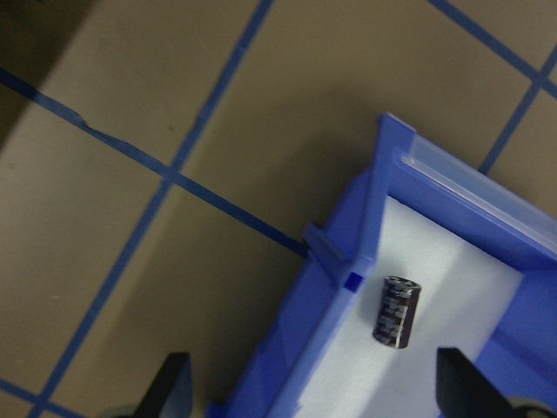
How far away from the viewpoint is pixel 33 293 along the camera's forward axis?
346mm

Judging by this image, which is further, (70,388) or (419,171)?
(70,388)

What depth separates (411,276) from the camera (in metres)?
0.37

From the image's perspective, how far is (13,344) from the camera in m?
0.35

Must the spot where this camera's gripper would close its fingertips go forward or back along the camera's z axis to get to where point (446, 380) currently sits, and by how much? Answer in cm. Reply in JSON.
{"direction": "back", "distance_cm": 2.3}

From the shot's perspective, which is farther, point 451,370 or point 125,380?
point 125,380

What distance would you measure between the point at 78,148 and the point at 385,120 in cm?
24.6

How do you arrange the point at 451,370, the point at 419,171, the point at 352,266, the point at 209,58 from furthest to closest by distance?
1. the point at 209,58
2. the point at 419,171
3. the point at 352,266
4. the point at 451,370

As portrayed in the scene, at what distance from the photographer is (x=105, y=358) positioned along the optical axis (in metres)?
0.36

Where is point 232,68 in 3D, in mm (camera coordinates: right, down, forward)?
(-42, -114, 333)

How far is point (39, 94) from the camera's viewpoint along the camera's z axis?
320 millimetres

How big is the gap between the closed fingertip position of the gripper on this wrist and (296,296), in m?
0.20

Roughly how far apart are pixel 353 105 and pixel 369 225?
0.14 m

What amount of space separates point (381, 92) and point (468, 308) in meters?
0.22

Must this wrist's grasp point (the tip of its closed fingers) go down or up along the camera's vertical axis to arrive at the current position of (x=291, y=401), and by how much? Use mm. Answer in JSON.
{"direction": "down", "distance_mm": 63}

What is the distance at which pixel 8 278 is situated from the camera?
34.2 centimetres

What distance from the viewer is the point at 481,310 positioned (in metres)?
0.39

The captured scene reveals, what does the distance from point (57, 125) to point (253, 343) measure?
9.96 inches

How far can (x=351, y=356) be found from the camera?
14.93 inches

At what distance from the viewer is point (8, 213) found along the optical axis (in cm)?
33.3

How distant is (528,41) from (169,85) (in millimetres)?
317

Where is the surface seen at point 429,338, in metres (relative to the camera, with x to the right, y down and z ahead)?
(0.140, 0.127, 0.385)

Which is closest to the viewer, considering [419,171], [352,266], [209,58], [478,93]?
[352,266]

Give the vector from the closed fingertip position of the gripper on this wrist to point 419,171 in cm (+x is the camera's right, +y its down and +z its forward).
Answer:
(8.6, -8.4, 12.6)

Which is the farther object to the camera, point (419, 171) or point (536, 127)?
point (536, 127)

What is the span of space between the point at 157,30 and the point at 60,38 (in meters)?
0.07

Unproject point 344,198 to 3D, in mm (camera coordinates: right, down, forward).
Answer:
(54, -7, 359)
